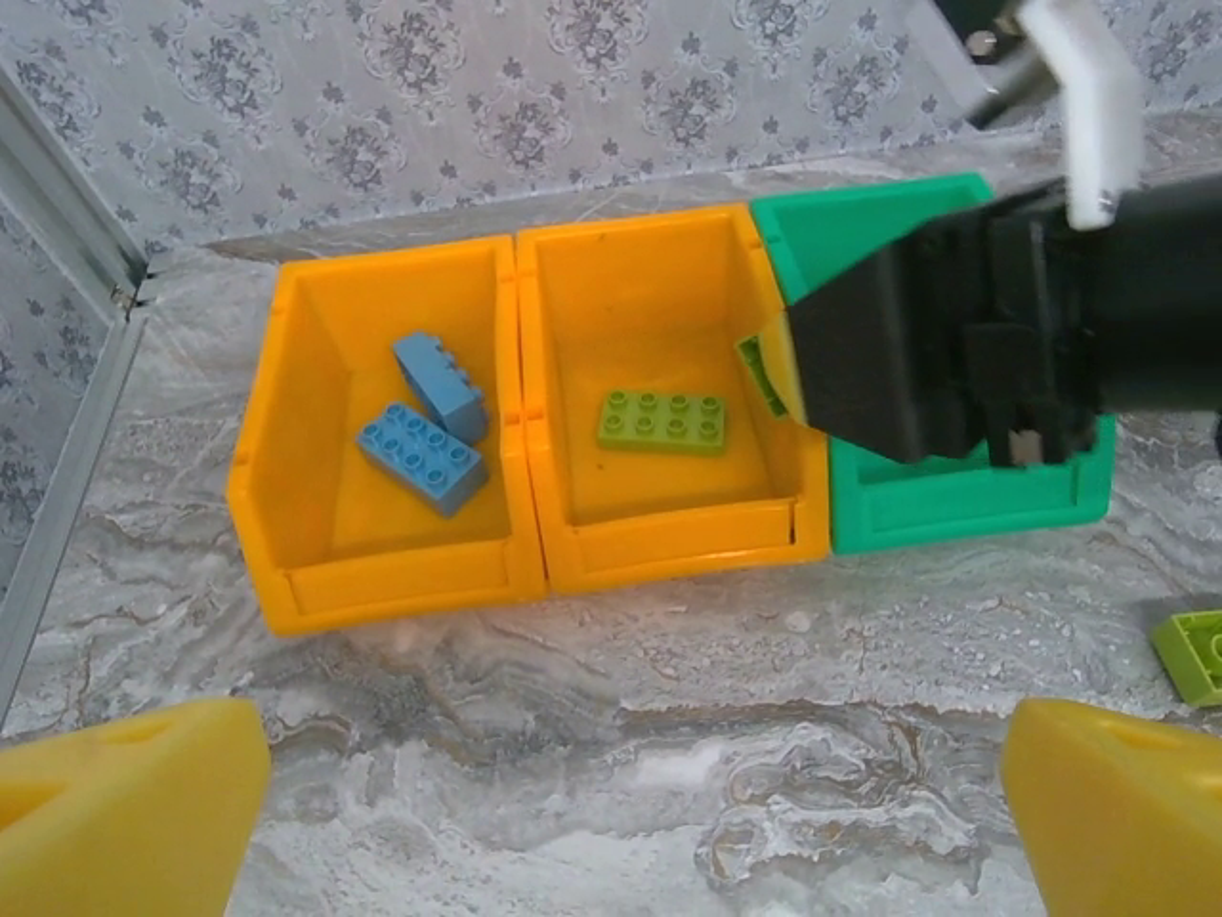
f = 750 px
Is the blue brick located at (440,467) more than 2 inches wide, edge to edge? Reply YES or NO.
NO.
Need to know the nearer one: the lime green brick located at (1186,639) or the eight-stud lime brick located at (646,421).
lime green brick
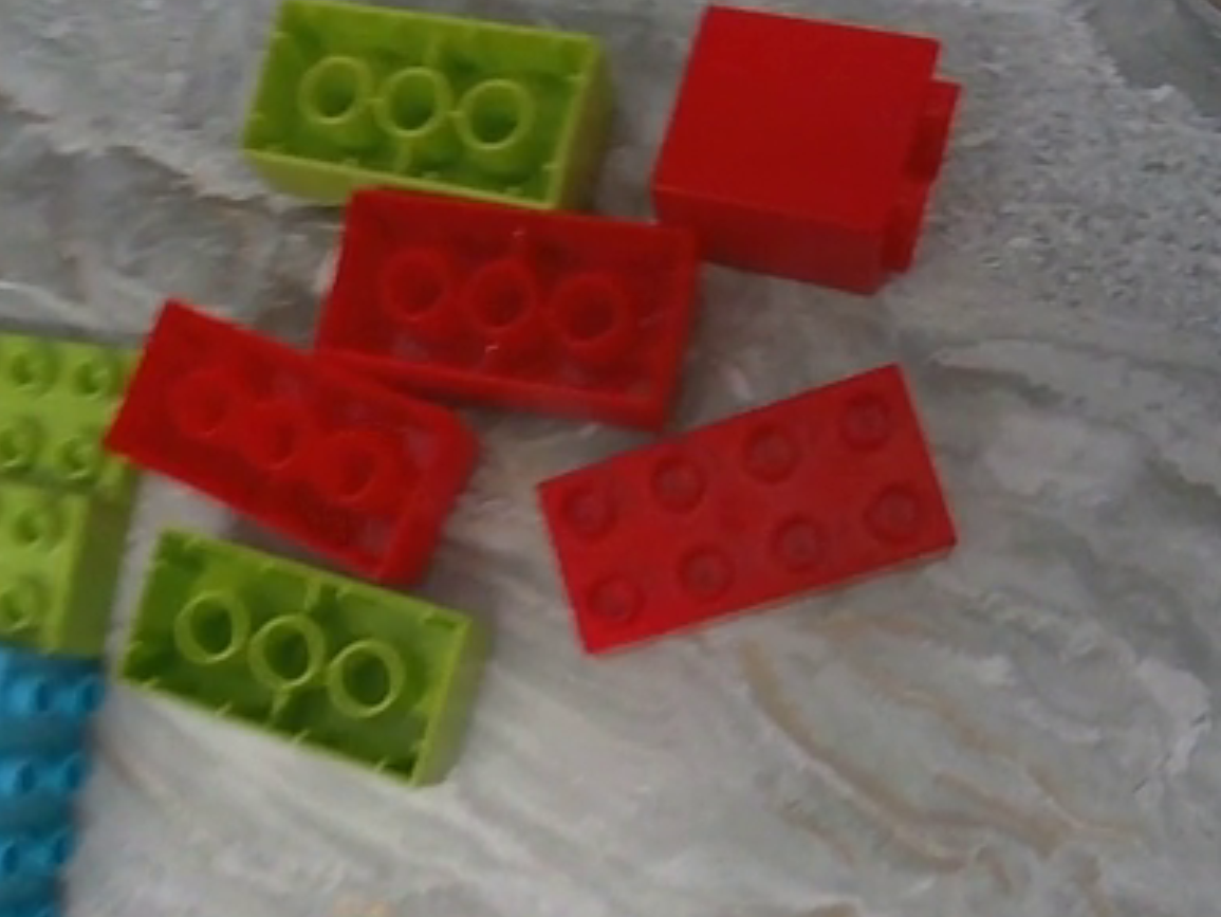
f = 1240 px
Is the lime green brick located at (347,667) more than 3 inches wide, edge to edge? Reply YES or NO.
NO.
